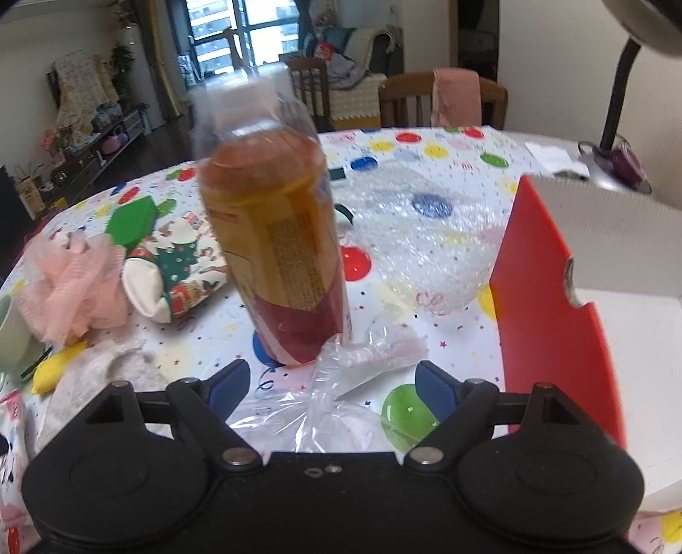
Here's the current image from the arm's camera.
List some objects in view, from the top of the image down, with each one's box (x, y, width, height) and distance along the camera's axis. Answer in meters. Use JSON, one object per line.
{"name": "wooden chair", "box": [284, 58, 50, 74], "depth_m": 1.379}
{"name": "wooden chair", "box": [379, 72, 129, 58], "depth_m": 0.760}
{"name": "clear bubble wrap", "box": [333, 162, 175, 153], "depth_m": 0.284}
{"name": "green sponge", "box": [105, 196, 52, 55], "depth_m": 0.334}
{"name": "christmas stocking", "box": [122, 212, 105, 111], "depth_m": 0.290}
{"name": "clear plastic bag", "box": [227, 312, 201, 147], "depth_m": 0.190}
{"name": "white cloth", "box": [37, 340, 131, 111], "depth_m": 0.182}

